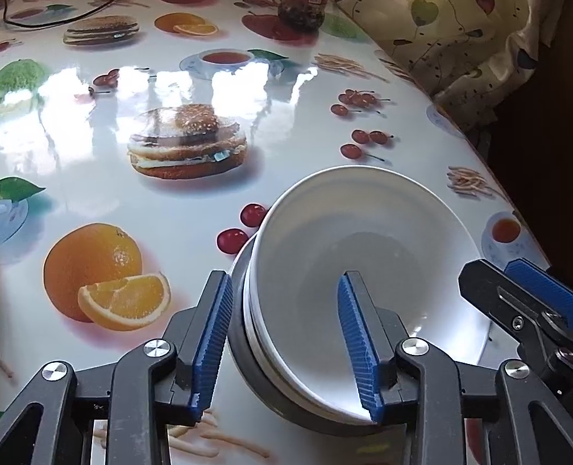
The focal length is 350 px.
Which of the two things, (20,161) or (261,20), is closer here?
(20,161)

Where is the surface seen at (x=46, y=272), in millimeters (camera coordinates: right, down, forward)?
(-145, 29, 176)

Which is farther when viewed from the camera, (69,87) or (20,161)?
(69,87)

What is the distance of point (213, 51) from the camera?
33.4 cm

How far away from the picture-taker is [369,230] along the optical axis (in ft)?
0.514

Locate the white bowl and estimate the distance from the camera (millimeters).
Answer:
(364, 248), 154 millimeters

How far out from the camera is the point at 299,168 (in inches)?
10.70

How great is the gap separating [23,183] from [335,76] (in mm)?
330

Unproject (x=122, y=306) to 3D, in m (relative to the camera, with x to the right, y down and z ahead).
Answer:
(-0.093, 0.045, 0.182)

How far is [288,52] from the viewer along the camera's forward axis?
14.51 inches

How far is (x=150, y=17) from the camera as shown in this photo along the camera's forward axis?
13.88 inches

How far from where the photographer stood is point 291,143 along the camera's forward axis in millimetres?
285

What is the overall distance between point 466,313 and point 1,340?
0.248 m

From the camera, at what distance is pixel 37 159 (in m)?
0.211

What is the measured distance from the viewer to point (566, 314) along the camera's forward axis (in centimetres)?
12.7

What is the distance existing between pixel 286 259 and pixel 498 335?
20.7 cm

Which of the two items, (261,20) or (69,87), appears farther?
(261,20)

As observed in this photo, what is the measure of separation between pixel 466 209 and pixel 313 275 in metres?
0.229

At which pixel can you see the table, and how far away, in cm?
(182, 78), 29.8 cm
